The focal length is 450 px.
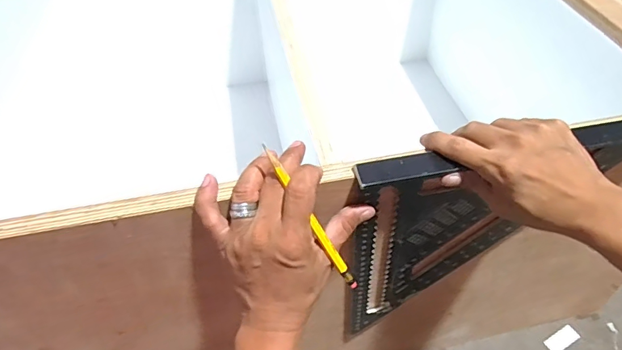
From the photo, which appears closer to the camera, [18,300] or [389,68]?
[18,300]

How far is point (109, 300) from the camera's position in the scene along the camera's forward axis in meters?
0.427

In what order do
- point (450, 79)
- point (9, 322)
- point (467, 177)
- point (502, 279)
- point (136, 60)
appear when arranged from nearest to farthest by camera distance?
point (467, 177), point (9, 322), point (502, 279), point (136, 60), point (450, 79)

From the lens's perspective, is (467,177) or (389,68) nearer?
(467,177)

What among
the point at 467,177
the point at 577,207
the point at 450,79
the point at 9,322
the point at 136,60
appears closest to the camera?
the point at 577,207

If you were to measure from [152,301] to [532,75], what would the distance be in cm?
83.2

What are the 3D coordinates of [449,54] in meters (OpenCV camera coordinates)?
(0.345, -0.299, 1.100)

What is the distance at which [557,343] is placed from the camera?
693mm

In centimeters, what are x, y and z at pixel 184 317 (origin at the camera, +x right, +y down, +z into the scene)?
(-13.0, 14.6, 47.8)

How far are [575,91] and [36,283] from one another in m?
0.888

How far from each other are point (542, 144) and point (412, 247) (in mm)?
172

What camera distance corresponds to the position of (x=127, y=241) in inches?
14.64

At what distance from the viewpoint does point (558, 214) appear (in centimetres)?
33.9

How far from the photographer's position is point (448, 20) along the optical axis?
105.9 cm

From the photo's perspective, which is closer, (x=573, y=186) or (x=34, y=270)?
(x=573, y=186)

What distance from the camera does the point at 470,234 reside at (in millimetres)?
464

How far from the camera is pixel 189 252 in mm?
400

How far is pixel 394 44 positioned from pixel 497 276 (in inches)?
29.27

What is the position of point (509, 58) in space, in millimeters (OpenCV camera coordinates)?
(426, -250, 944)

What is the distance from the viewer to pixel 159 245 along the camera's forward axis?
15.13 inches

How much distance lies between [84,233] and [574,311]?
0.726 metres

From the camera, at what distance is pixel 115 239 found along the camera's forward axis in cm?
36.7

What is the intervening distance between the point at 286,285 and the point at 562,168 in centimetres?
23.0
